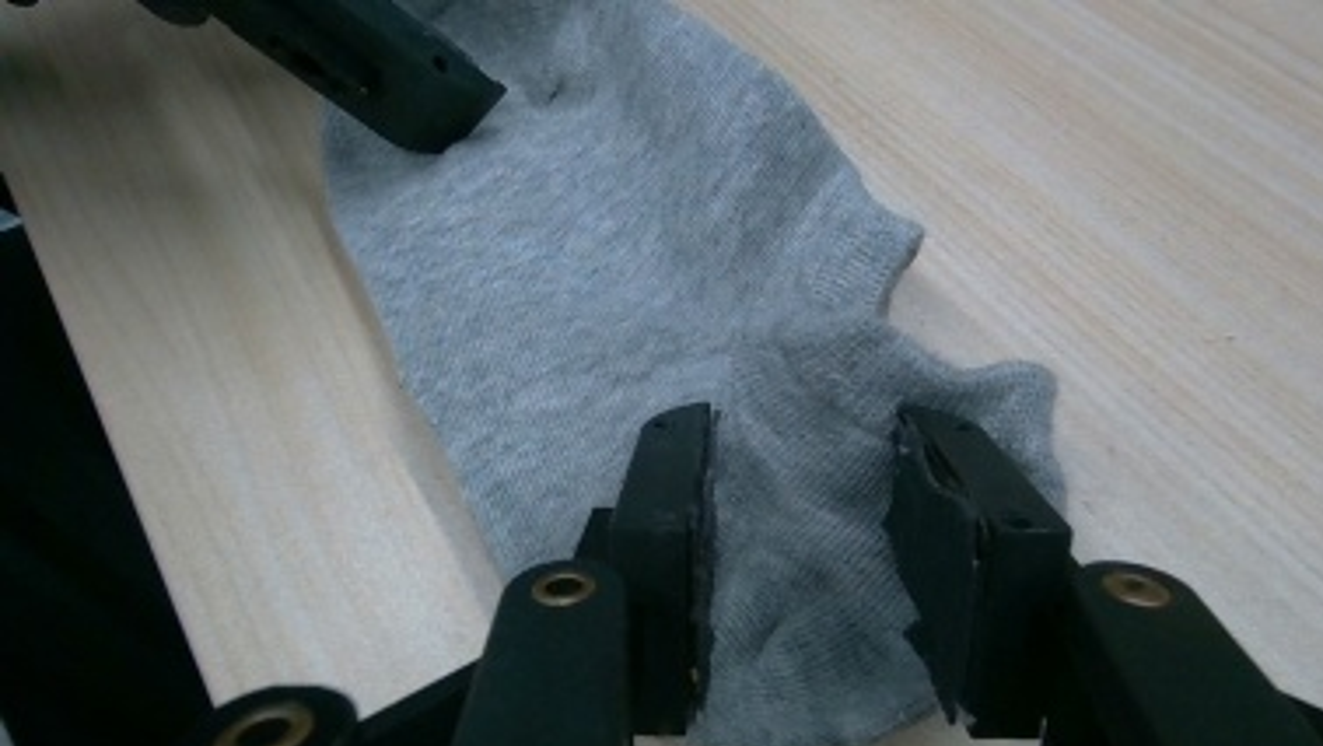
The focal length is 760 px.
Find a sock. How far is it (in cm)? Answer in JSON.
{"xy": [596, 225], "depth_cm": 12.5}
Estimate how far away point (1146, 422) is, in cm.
12.3
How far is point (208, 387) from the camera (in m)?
0.137
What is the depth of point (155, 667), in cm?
18.1
